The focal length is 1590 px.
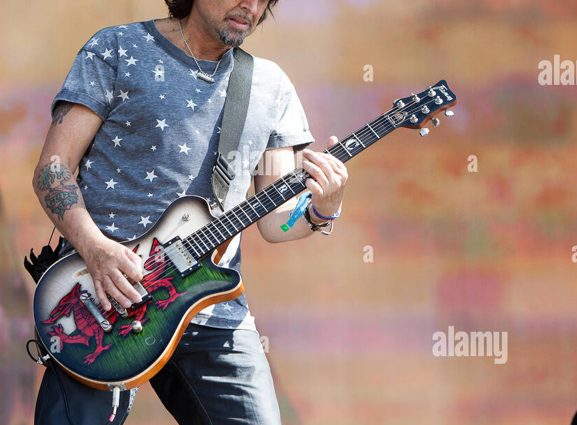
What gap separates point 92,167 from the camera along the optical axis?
16.9 feet

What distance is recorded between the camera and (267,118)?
5.61 meters

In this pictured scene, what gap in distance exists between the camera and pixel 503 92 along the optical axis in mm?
9248

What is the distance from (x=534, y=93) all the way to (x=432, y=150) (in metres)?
0.68

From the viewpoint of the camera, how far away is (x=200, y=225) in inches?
200

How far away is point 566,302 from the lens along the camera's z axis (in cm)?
911

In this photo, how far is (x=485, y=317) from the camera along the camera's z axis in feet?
29.7

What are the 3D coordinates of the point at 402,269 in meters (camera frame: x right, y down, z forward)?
(0.65, 0.33, 9.12)

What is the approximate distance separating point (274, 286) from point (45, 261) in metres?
4.10

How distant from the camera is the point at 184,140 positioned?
5204 mm

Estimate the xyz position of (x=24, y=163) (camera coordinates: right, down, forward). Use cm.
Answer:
(-152, -28, 913)

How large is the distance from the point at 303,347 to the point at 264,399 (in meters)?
4.05

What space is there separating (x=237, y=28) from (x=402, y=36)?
3.94 meters

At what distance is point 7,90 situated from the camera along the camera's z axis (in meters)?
9.16

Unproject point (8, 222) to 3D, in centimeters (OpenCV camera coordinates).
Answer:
(-160, 6, 909)

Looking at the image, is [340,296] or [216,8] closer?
[216,8]

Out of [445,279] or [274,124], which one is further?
[445,279]

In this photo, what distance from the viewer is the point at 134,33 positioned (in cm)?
542

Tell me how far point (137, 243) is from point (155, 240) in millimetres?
59

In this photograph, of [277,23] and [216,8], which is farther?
[277,23]

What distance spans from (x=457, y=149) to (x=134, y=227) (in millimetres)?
4439
